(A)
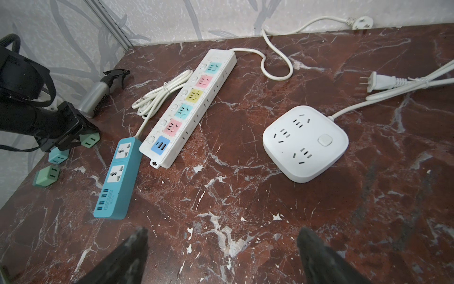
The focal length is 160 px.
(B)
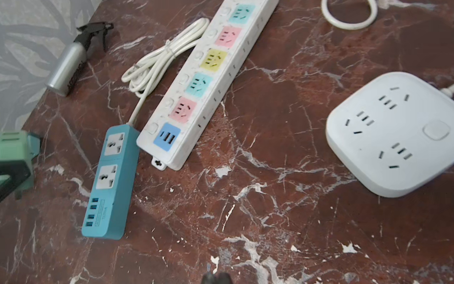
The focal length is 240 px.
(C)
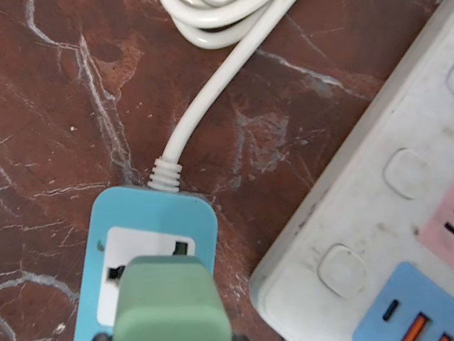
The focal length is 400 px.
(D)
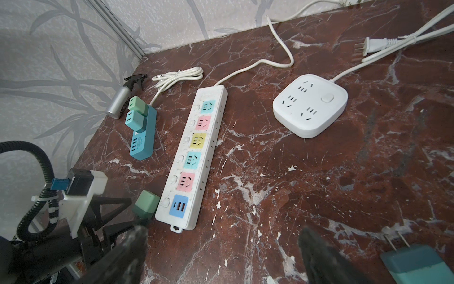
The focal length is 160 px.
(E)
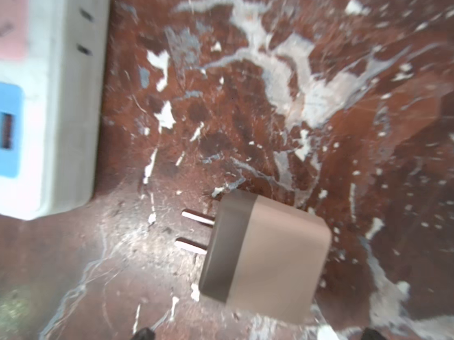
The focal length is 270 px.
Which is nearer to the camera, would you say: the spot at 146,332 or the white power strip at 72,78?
the spot at 146,332
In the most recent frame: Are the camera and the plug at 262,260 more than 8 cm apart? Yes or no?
yes
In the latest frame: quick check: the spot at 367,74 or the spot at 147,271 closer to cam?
the spot at 367,74
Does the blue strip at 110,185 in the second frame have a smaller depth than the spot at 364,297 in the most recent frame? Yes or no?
no
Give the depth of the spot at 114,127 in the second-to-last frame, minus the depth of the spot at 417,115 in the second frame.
34.2 cm
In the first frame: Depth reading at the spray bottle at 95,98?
50.7 cm
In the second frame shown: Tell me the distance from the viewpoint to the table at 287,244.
25.7 cm
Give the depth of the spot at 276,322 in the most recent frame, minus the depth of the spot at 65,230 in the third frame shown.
-4.8 cm
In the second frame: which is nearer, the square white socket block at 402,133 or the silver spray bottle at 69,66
the square white socket block
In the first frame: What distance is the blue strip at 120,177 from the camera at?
32.5 cm
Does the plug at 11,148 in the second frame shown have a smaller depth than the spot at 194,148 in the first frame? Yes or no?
yes
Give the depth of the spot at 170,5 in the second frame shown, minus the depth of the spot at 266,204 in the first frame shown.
27.4 cm
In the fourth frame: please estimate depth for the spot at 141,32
69.8 cm
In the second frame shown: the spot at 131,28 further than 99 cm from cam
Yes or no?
no
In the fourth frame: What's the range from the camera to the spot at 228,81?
43.4 cm
